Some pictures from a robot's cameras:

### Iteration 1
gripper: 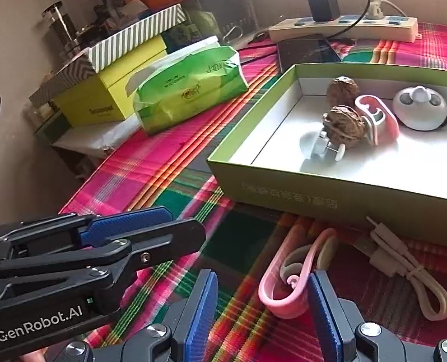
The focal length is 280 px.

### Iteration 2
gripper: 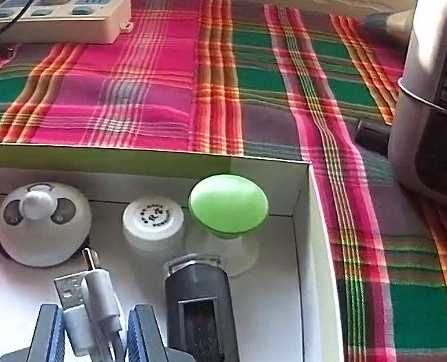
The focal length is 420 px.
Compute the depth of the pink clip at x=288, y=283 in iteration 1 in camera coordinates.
11.6 cm
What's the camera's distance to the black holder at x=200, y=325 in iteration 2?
14.0 cm
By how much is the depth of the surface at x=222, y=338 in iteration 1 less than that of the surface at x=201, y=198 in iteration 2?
5.0 cm
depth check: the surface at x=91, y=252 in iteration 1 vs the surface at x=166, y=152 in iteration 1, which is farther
The surface at x=166, y=152 in iteration 1
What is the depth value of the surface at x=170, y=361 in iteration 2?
9.0 cm
